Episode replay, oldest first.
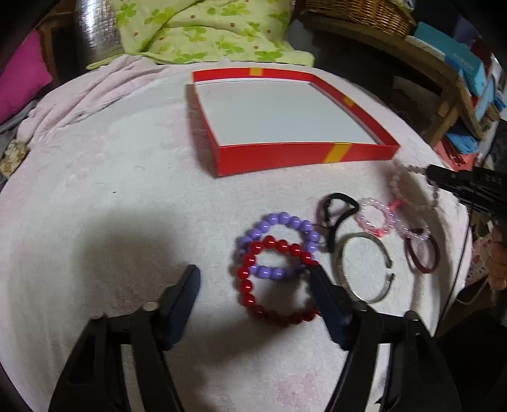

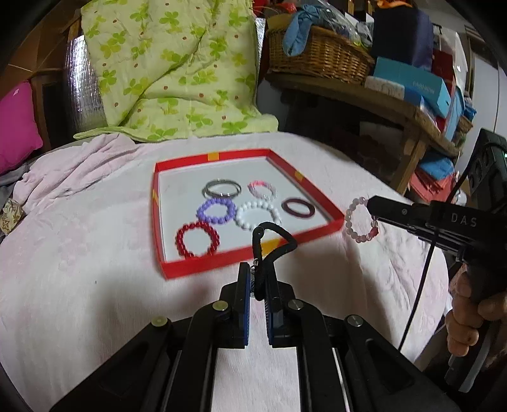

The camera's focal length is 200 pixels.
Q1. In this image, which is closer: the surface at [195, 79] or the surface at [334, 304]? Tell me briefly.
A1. The surface at [334, 304] is closer.

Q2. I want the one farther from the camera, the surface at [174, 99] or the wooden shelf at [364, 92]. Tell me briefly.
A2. It would be the surface at [174, 99].

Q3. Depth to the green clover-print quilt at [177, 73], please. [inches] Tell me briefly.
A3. Roughly 24.7in from the viewpoint.

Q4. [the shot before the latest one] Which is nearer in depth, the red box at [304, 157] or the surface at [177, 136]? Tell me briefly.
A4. The red box at [304, 157] is nearer the lens.

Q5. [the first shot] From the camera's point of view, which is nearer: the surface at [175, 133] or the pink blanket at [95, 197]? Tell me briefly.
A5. The pink blanket at [95, 197] is the nearer one.

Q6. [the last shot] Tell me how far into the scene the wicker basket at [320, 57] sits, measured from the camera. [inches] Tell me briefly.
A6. The depth is 19.6in.

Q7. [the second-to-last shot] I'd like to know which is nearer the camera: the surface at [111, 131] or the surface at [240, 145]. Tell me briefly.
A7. That would be the surface at [240, 145].

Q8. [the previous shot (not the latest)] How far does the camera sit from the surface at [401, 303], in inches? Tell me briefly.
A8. Estimated at 4.9in.

